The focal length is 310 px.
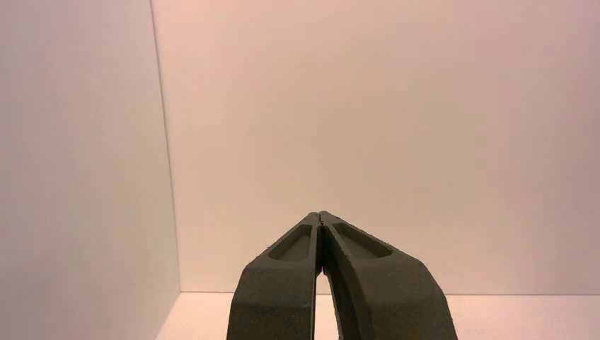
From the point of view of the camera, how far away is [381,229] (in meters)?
0.61
